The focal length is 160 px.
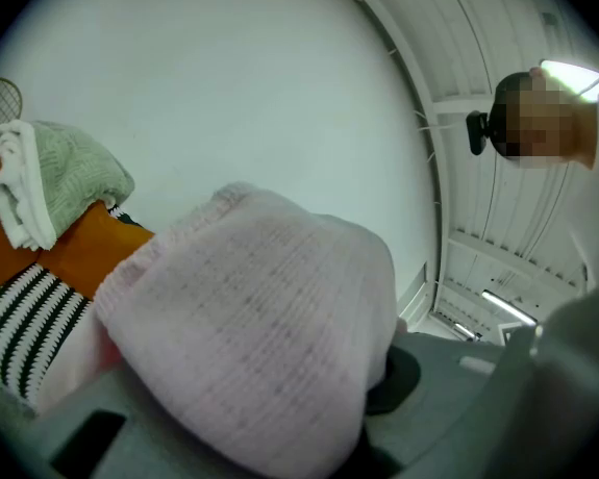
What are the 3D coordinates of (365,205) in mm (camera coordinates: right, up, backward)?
(480, 251, -1095)

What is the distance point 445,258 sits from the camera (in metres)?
2.35

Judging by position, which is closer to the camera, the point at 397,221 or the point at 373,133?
the point at 373,133

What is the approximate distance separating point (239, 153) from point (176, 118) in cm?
31.1

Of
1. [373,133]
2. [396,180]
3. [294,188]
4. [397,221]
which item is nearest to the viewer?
[294,188]

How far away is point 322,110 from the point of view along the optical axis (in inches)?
28.47

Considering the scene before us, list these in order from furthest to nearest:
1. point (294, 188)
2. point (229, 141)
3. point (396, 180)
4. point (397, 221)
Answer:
1. point (397, 221)
2. point (396, 180)
3. point (294, 188)
4. point (229, 141)

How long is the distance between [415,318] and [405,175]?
4323 millimetres

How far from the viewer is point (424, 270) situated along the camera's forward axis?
254.8 cm

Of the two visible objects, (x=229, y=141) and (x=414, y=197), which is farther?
(x=414, y=197)

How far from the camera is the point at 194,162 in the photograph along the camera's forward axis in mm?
555

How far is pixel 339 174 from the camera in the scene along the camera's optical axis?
907 mm

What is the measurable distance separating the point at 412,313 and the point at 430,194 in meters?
3.22

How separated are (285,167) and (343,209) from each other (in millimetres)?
472

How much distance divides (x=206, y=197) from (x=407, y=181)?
1605mm

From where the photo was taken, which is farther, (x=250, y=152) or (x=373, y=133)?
(x=373, y=133)

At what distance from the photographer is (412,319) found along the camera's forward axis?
3442mm

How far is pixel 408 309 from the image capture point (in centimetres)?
299.2

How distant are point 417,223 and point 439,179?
737mm

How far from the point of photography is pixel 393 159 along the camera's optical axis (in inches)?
42.97

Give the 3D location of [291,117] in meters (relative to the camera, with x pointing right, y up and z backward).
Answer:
(-0.041, 0.605, -0.668)

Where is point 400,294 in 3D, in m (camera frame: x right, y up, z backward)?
(1.577, -0.848, -2.131)

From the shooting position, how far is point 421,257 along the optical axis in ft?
6.82
